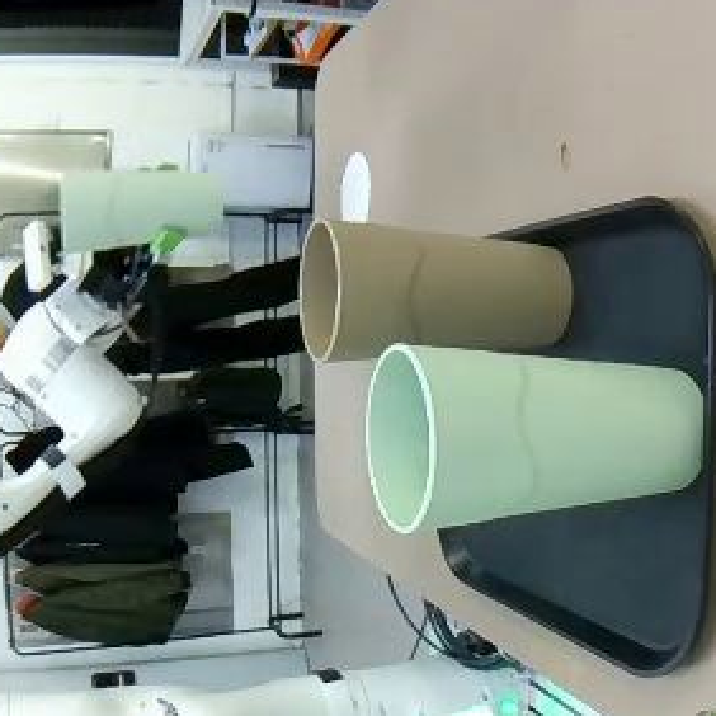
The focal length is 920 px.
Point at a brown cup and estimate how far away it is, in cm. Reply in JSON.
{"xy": [437, 285], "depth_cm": 52.4}
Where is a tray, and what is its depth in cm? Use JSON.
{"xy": [641, 585], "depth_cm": 51.9}
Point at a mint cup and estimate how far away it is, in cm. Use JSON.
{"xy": [539, 435], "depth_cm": 40.7}
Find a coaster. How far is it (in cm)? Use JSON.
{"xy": [356, 179], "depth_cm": 94.7}
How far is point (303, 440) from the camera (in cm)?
445.5
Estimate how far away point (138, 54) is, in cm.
392.7
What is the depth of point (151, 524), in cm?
396.8
